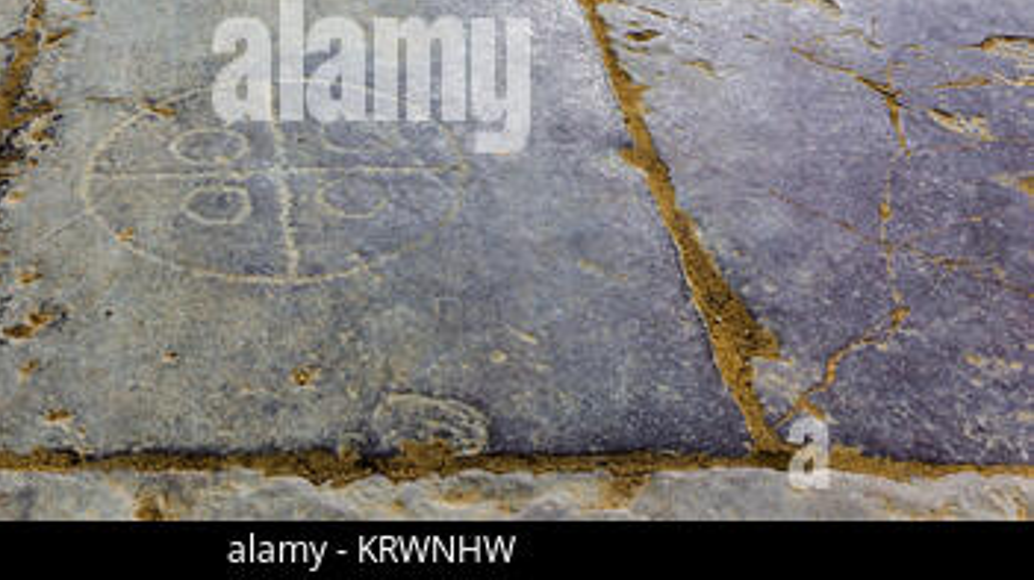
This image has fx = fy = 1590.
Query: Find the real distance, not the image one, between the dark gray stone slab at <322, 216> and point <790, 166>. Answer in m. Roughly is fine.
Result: Close to 0.6 m.
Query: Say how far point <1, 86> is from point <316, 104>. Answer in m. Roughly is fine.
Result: The distance is about 0.4 m.
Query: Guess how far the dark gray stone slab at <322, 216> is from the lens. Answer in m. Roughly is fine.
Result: That's 1.9 m.
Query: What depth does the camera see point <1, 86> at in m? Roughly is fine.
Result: Close to 2.1 m.
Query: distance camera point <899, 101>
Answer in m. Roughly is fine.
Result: Roughly 2.0 m.
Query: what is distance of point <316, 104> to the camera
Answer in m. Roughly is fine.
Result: 2.0 m.
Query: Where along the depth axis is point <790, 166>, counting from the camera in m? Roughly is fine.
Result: It's 1.9 m away.
